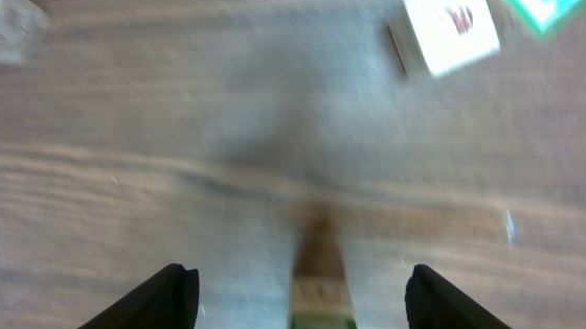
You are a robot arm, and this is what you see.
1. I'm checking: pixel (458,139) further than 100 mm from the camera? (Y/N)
Y.
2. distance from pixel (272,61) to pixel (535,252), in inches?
6.7
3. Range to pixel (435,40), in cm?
13.5
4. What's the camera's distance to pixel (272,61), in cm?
16.7
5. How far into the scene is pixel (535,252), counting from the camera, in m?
0.180
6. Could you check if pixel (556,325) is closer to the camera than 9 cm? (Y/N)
N.
